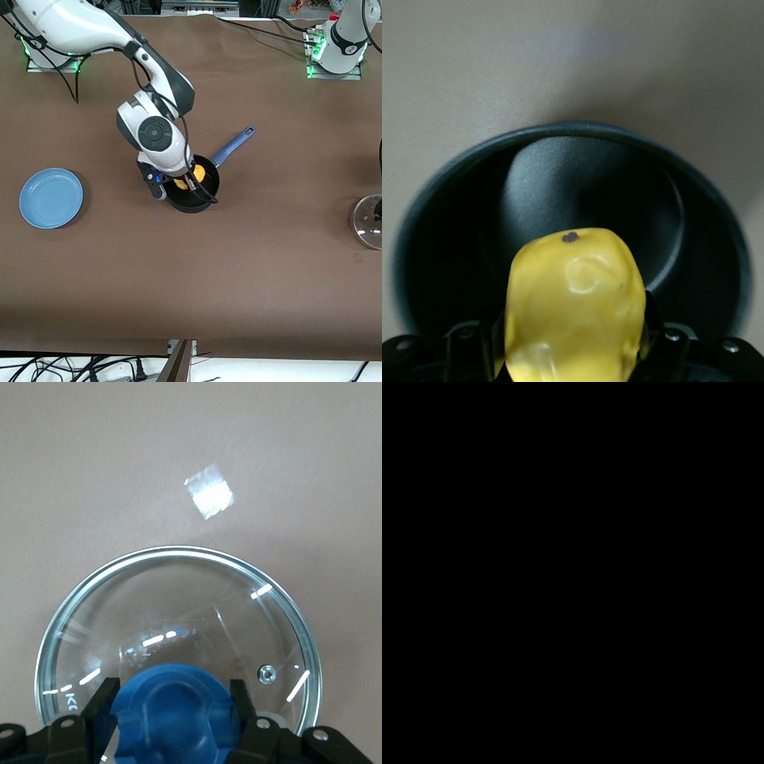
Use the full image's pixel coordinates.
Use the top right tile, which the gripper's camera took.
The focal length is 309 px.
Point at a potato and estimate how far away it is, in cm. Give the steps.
Position in the image: (575, 306)
Endpoints: (505, 304), (645, 304)
Size in the image = 645 − 505 = 140 px
Actual size ≈ 6.0 cm
Distance = focal length × actual size / size in the image = 309 × 6.0 / 140 = 13.2 cm
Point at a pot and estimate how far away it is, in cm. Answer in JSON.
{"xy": [580, 184], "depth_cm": 20.1}
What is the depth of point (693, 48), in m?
0.188
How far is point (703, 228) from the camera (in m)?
0.192
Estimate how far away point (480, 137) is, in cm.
20.5
